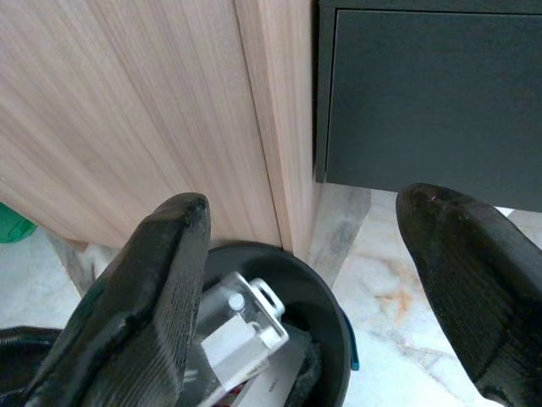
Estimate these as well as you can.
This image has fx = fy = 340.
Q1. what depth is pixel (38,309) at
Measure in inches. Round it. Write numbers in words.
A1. Thirty-two inches

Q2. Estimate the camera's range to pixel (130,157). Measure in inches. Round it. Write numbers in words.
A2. Sixteen inches

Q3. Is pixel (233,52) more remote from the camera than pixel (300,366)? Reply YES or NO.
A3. NO

